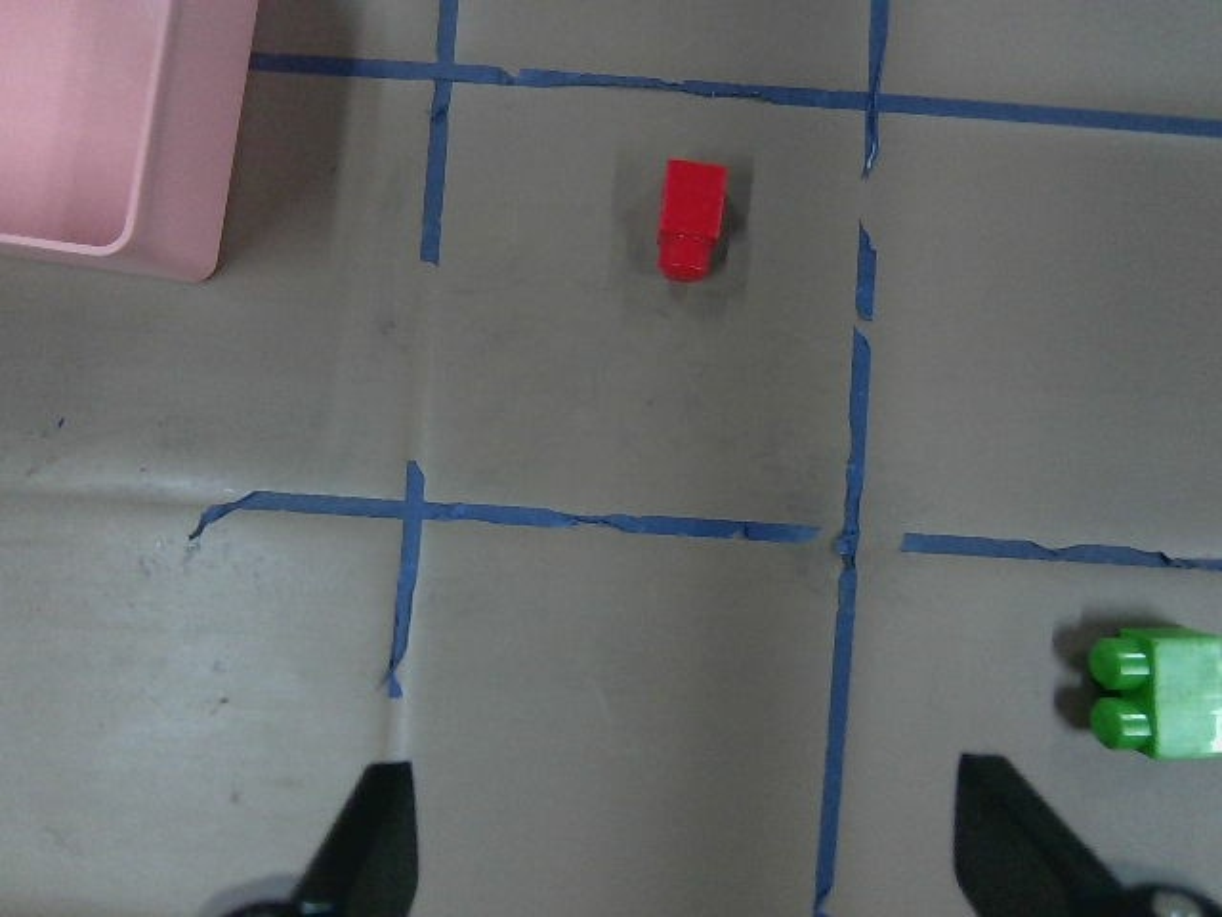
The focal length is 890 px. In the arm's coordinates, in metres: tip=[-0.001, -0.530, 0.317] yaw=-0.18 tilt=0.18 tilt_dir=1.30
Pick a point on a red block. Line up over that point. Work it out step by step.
Red block: at (694, 195)
Spot straight below the gripper: (630, 607)
Error right in the image: about 0.035 m
Error up in the image: about 0.211 m
Image right, in the arm's axes = (cos(yaw), sin(yaw)) = (cos(-0.18), sin(-0.18)) = (0.984, -0.179)
Image up, in the arm's axes = (-sin(yaw), cos(yaw)) = (0.179, 0.984)
Move = error right * image right + error up * image up = 0.035 * (0.984, -0.179) + 0.211 * (0.179, 0.984) = (0.072, 0.201) m
New position = tip + move = (-0.001, -0.530) + (0.072, 0.201) = (0.071, -0.329) m
Length of the move = sqrt(0.072^2 + 0.201^2) = 0.214 m
Lined up to begin with (within 0.02 m)? 0.214 >= 0.02, so no
